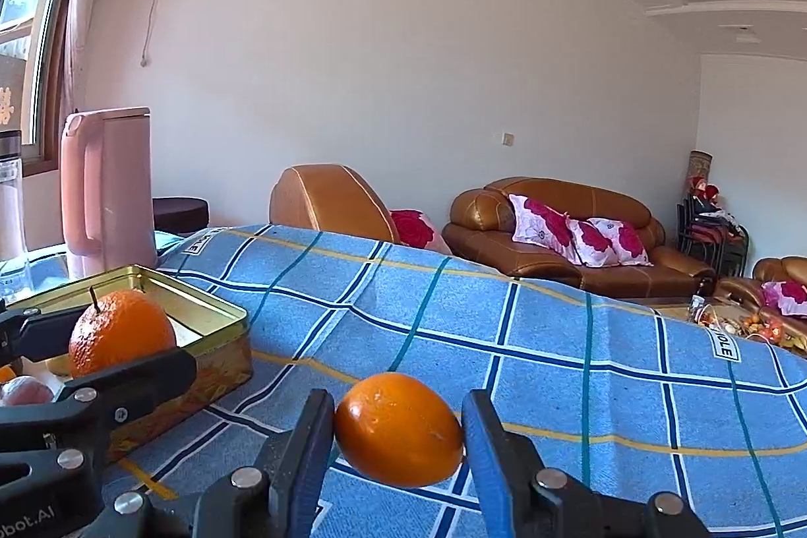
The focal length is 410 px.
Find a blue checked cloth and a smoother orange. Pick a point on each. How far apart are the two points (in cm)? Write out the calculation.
Blue checked cloth: pixel (622, 389), depth ≈ 28.9 cm
Smoother orange: pixel (399, 430), depth ≈ 11.0 cm
Difference in the image plane ≈ 18.9 cm
Depth difference = 28.9 - 11.0 = 17.9 cm
Total distance = √(difference in the image plane² + depth difference²) = √(18.9² + 17.9²) = 26.0 cm
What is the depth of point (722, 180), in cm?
299.3
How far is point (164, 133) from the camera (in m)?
2.064
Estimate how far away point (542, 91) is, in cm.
265.6
